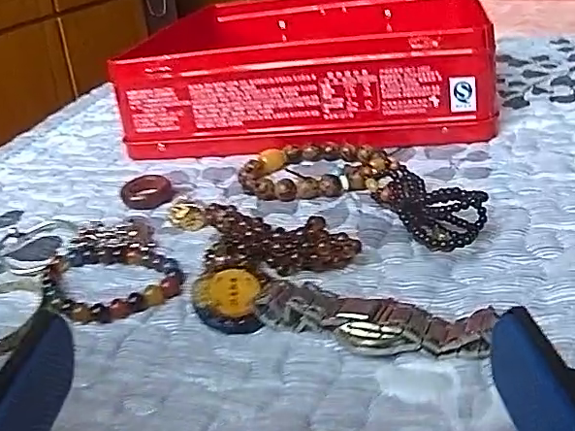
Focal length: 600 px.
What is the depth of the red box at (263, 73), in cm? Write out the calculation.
Real span ≈ 23.5 cm
Endpoints: (112, 84), (494, 58)
Span in the image = √((494 − 112)² + (84 − 58)²) = 383 px
Depth = focal length × real span / span in the image = 600 × 23.5 / 383 = 36.8 cm
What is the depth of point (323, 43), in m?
0.337
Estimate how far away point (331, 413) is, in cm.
16.4
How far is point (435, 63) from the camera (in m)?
0.329
